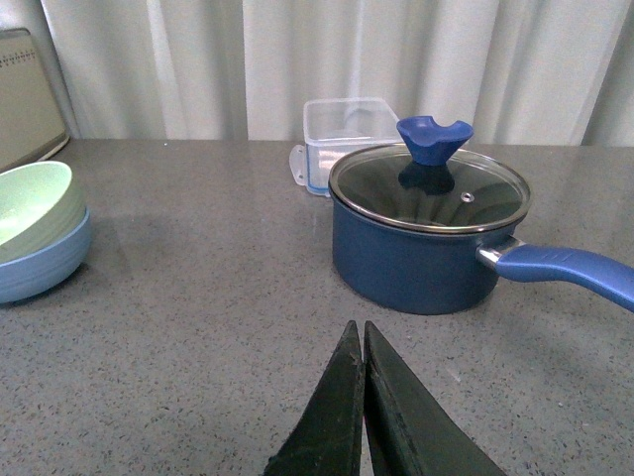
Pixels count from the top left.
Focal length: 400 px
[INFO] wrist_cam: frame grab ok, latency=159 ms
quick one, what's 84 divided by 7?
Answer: It's 12
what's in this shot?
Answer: A dark blue pot with a glass lid, stacked bowls and a clear plastic container on a grey speckled surface, with a pale curtain behind.
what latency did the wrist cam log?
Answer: 159 ms
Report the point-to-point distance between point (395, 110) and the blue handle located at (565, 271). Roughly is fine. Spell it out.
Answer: fifty centimetres
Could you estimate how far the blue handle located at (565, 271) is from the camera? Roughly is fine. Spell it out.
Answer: twenty-four centimetres
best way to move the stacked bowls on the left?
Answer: Grip the lower bowl and keep the stack level so the top one doesn't slide out.
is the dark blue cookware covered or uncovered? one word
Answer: Covered
